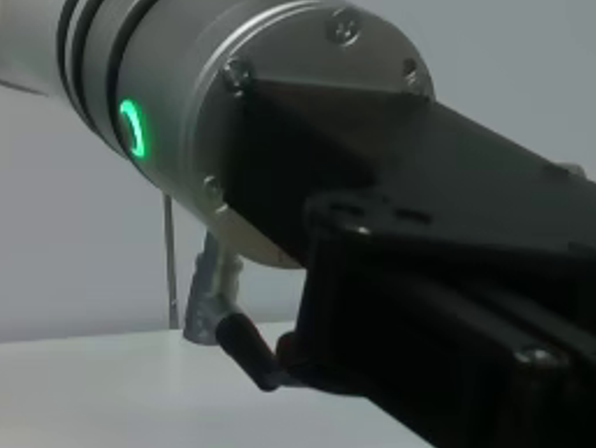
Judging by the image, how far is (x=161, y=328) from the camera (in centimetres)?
78.3

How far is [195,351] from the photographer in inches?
28.96

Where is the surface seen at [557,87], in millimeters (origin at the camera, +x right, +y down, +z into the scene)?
(145, -77, 777)

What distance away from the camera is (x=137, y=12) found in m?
0.301

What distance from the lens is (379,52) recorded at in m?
0.274

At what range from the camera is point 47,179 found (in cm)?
74.7

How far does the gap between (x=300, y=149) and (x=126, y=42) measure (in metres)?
0.078

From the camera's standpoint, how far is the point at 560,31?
766 millimetres

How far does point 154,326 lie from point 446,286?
0.611 meters

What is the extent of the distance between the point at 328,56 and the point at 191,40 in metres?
0.027

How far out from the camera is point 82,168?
29.41 inches

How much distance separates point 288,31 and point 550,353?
117 mm

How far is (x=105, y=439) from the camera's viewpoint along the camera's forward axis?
644mm

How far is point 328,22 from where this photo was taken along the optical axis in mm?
266

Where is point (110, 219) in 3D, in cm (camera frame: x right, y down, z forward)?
(-9.8, -0.3, 75.8)

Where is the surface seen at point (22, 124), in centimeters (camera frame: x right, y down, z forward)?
(-13.8, -5.1, 73.5)
